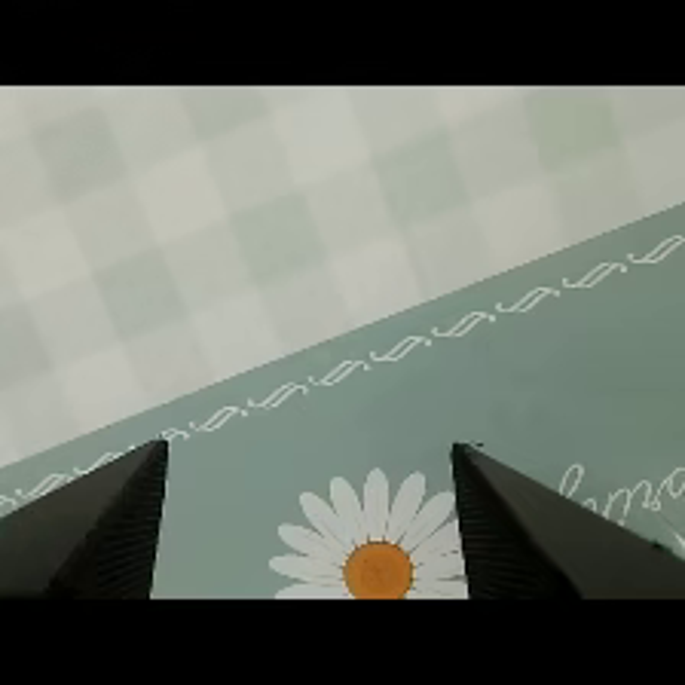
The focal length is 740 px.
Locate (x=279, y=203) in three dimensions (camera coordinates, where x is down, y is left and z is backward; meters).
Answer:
(-0.076, 0.020, -0.370)

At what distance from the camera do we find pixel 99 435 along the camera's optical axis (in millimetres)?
393

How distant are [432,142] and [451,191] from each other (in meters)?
0.026

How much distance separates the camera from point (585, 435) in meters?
0.380

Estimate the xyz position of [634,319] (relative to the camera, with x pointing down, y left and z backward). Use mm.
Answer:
(-18, -159, -371)

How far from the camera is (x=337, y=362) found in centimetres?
38.1

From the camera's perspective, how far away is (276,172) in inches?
14.48

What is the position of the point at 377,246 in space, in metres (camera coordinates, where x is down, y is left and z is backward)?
(-0.055, -0.030, -0.371)

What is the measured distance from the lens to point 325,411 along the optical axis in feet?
1.264

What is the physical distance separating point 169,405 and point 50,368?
0.217 ft

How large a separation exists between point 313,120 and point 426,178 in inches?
2.48

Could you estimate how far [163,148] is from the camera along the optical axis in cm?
36.8

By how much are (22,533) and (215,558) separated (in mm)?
327

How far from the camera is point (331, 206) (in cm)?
36.9

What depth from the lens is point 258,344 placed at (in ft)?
1.253

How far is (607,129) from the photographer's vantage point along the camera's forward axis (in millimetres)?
357

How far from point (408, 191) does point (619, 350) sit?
13.4 cm

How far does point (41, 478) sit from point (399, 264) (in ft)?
0.733
